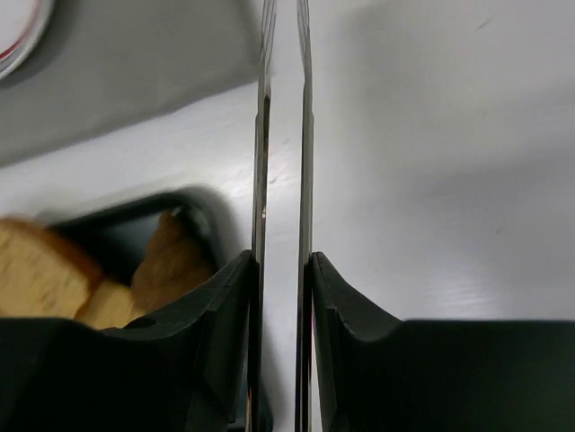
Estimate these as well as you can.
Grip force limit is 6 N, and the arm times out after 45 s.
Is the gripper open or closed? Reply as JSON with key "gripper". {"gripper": "open"}
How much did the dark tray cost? Can't tell from a photo.
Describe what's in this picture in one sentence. A blurry view past two dark gripper jaws with thin metal strips, over a shiny pale surface with a dark tray of brown and yellowish bread-like items at lower left and part of a grey mat with a round white-rimmed object at upper left.
Check: the spot at column 175, row 261 nearer than 500 mm to camera? Answer yes or no. Yes
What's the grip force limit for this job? 6 N
